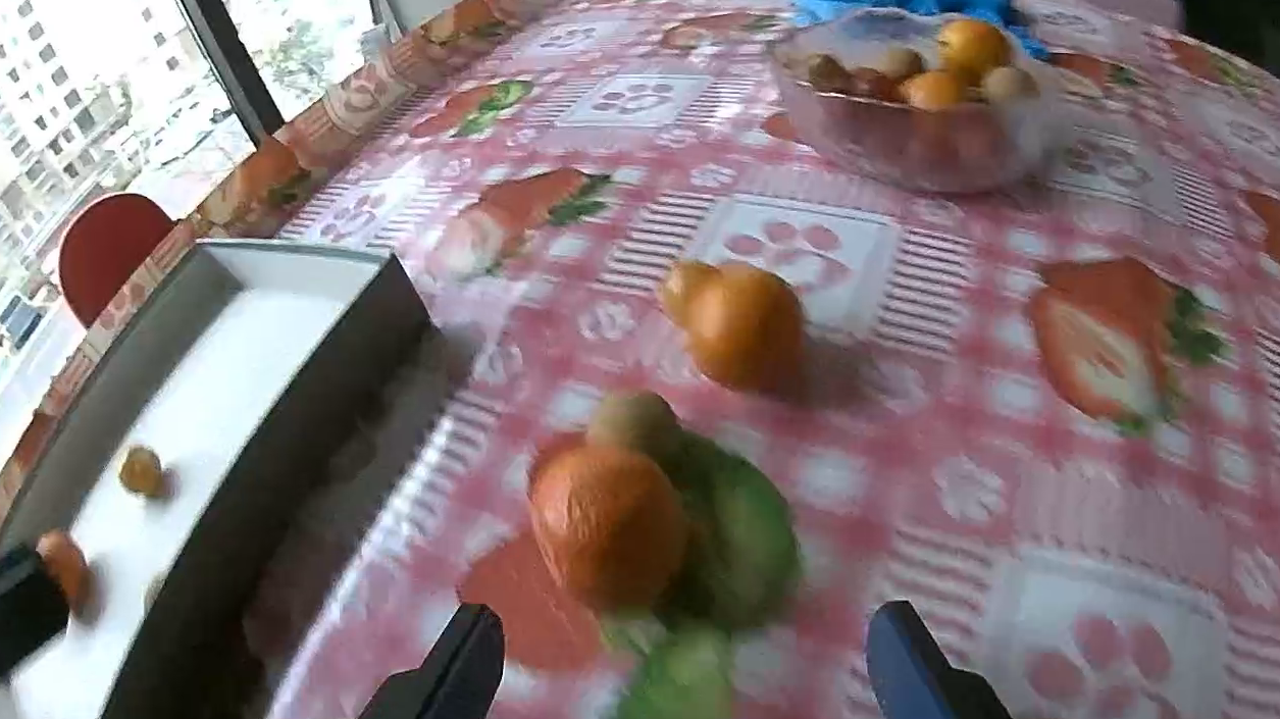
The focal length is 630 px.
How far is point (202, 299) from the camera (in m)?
0.287
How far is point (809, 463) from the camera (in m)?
0.166
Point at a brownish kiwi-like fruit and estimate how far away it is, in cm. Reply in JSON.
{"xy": [635, 419], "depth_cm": 16.2}
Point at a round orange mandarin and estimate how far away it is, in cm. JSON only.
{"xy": [610, 523], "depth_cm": 13.2}
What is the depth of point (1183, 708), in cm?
10.6
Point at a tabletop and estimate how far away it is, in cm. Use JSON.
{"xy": [1159, 185], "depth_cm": 20.8}
